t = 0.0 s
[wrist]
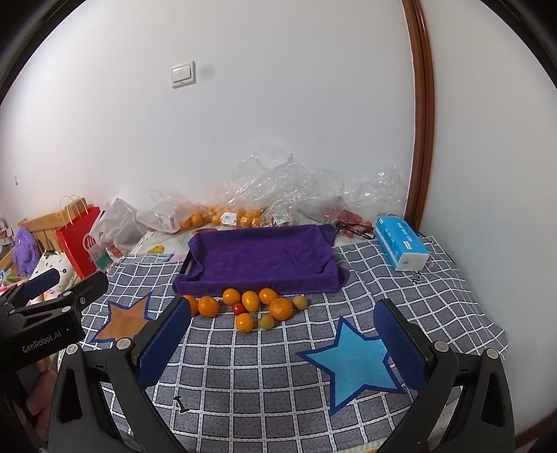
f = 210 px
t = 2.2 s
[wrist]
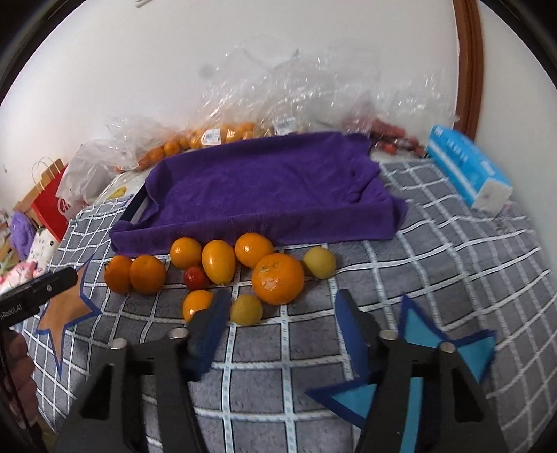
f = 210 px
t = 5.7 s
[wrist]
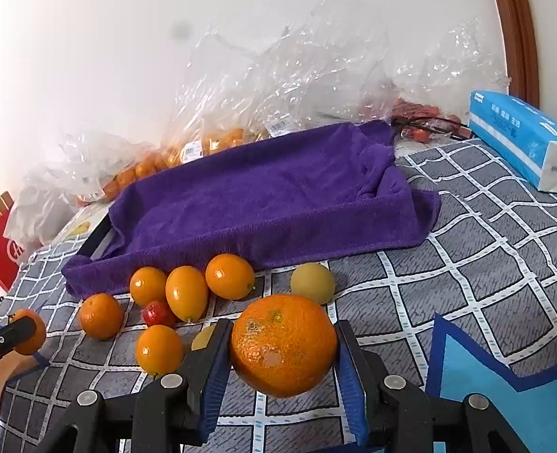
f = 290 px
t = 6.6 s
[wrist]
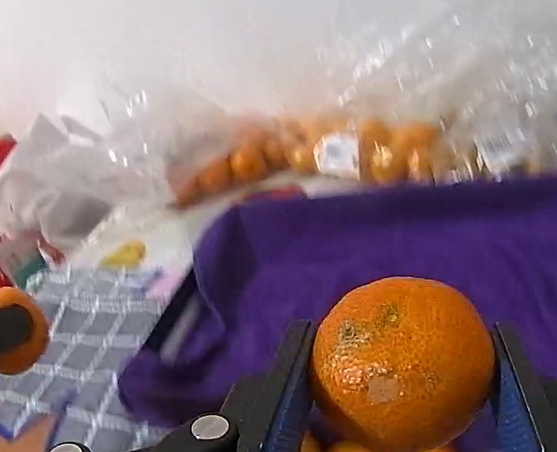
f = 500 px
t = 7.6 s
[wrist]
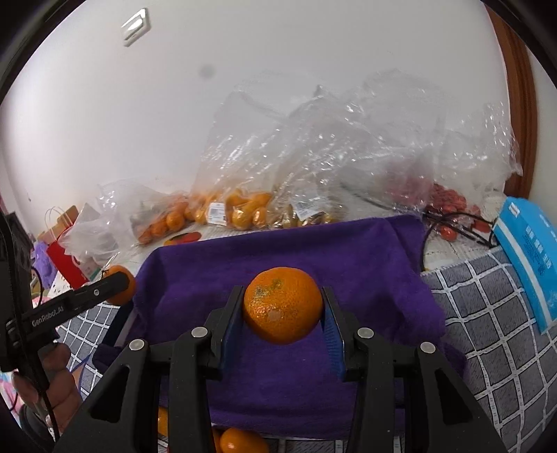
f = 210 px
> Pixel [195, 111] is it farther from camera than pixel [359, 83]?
Yep
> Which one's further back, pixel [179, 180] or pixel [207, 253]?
Pixel [179, 180]
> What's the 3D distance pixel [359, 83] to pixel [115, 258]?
61.2 cm
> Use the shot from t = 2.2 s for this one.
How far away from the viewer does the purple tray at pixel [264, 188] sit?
28.0 cm
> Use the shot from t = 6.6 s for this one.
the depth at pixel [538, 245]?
31.1 cm
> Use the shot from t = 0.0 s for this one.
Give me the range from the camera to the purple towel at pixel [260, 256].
51.8 cm
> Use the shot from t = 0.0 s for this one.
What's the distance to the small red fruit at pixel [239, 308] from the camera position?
36.7 cm
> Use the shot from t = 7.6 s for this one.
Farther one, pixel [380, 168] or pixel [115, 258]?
Pixel [115, 258]
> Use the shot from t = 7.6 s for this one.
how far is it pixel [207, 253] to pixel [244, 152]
17.2 cm
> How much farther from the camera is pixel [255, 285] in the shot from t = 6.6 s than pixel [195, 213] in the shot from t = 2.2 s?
12.6 cm
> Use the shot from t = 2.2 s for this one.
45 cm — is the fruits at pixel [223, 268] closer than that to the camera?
Yep
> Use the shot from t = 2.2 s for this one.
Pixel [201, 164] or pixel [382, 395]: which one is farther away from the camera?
Pixel [201, 164]
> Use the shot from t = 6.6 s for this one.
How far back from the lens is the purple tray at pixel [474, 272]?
31.6 cm
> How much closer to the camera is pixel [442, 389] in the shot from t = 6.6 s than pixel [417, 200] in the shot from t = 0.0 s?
57.9 cm
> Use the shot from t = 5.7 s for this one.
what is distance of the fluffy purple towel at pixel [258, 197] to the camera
30.7 cm
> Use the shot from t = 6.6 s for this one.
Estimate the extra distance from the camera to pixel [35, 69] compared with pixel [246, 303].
38.1 cm
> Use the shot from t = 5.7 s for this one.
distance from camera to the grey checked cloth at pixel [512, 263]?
13.6 cm
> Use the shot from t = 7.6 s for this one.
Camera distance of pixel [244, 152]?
32.6 cm
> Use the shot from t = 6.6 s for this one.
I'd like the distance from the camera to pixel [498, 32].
37.8 cm
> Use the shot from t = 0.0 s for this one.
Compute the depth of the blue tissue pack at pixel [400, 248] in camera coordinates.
42.3 cm
